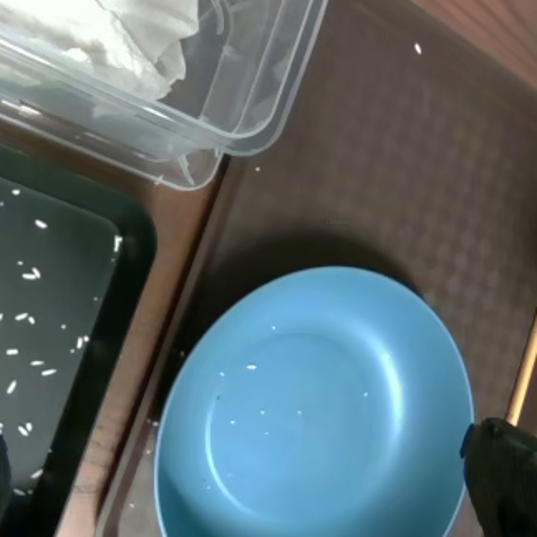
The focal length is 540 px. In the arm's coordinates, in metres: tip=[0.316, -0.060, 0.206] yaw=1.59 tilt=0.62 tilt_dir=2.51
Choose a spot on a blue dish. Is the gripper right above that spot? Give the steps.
Blue dish: pixel (319, 410)
Where the gripper would land: (76, 330)
Error right in the image ≈ 0.148 m
Error up in the image ≈ -0.054 m
Image right, in the arm's axes = (cos(yaw), sin(yaw)) = (cos(1.59), sin(1.59)) = (-0.019, 1.000)
Image up, in the arm's axes = (-sin(yaw), cos(yaw)) = (-1.000, -0.019)
Move = error right × image right + error up × image up = 0.148 × (-0.019, 1.000) + (-0.054) × (-1.000, -0.019) = (0.051, 0.149) m
New position = tip + move = (0.316, -0.060) + (0.051, 0.149) = (0.367, 0.089) m
Distance to move = √(0.051² + 0.149²) = 0.157 m
Lined up (within 0.02 m)? 0.157 ≥ 0.02, so no
